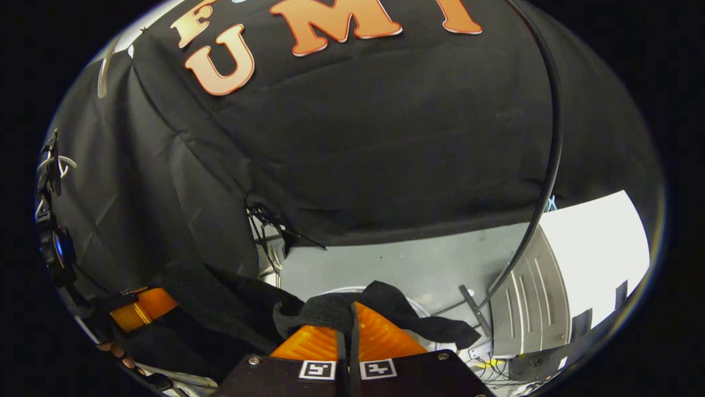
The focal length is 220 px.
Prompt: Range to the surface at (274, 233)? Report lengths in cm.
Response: About 115.7 centimeters

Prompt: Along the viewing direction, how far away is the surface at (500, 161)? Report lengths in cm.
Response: About 76.0 centimeters

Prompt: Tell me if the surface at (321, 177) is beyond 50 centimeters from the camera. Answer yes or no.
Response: Yes

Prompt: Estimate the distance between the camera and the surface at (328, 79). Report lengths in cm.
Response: About 58.6 centimeters

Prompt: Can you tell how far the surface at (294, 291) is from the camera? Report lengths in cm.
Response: About 103.1 centimeters

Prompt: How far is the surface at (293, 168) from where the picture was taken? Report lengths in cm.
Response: About 86.0 centimeters

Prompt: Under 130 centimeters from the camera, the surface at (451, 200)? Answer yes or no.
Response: Yes

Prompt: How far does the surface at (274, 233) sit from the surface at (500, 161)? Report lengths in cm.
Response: About 126.9 centimeters

